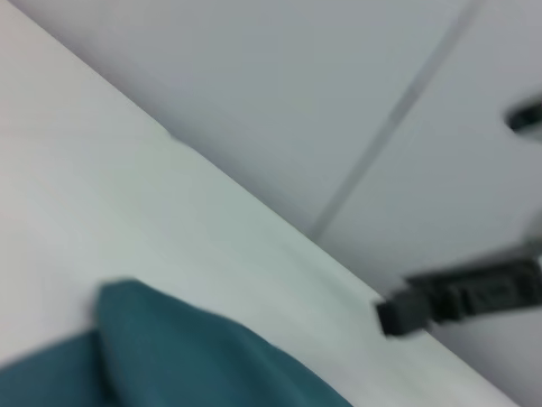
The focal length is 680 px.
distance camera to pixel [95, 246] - 468 mm.
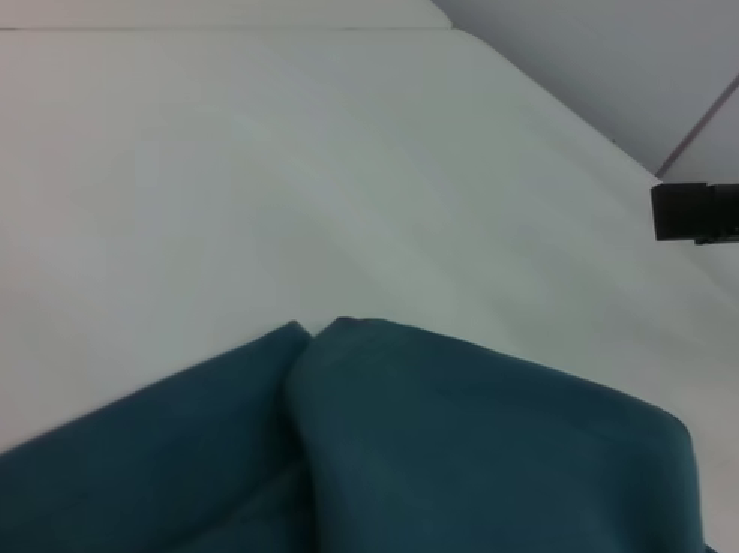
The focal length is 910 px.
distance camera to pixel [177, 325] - 302 mm.
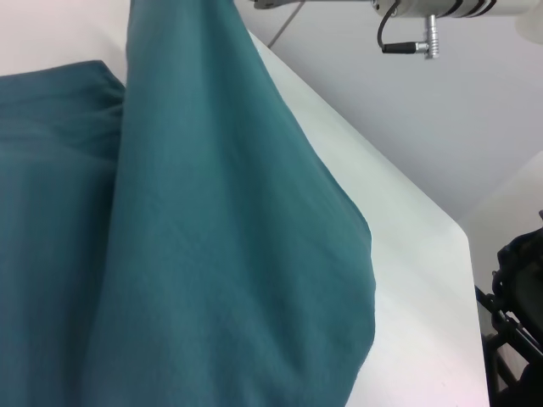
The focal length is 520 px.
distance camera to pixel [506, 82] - 690 mm.
